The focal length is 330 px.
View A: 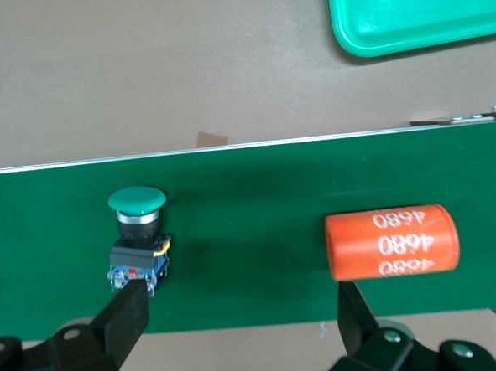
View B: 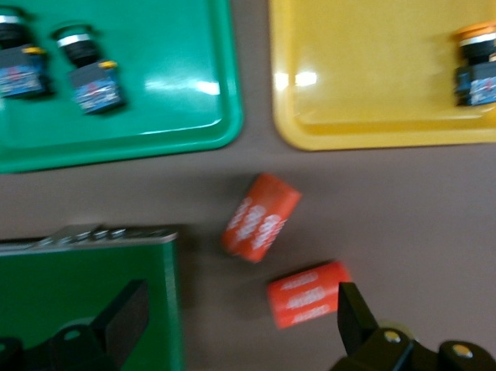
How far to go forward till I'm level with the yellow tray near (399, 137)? 166 millimetres
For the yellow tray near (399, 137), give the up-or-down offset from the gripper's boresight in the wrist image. 75 millimetres up
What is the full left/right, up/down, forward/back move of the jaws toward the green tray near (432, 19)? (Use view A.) 159 millimetres right; 180 millimetres up; 142 millimetres forward
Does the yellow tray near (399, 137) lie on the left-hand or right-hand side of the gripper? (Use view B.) right
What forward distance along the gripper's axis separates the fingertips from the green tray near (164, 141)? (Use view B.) 158 millimetres
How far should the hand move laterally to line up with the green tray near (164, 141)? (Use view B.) 86 millimetres left
